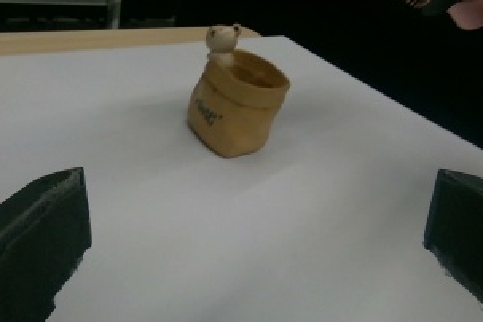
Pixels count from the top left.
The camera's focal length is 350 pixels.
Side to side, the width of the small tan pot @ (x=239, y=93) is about 7.5 cm.
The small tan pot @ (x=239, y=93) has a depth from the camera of 28.4 cm.
